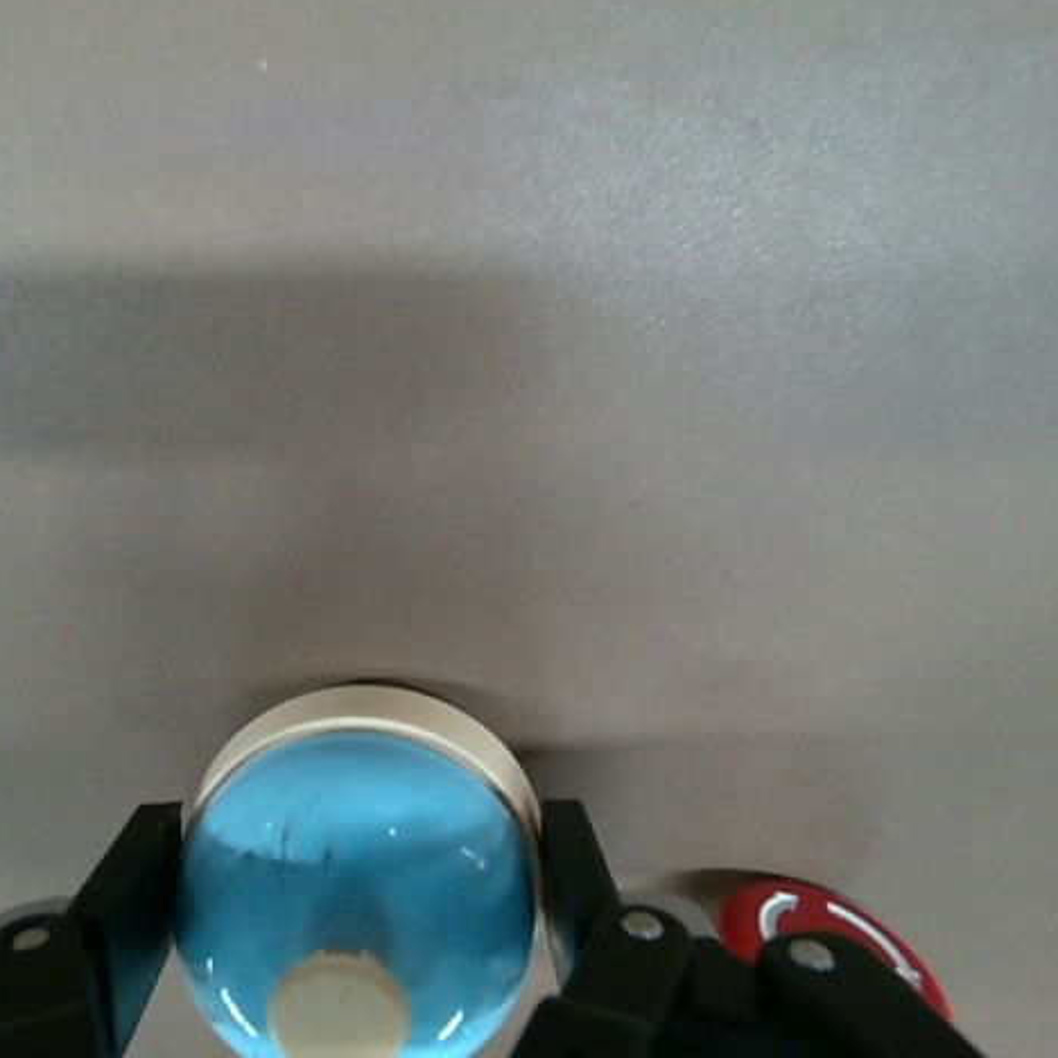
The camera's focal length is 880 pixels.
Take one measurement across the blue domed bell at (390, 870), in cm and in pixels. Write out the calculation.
Real size ≈ 5.5 cm
Edges: (181, 870), (539, 870)
Apparent size = 539 - 181 = 358 px
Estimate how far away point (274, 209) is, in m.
0.138
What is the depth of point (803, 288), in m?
0.137
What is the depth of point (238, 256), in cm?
14.0
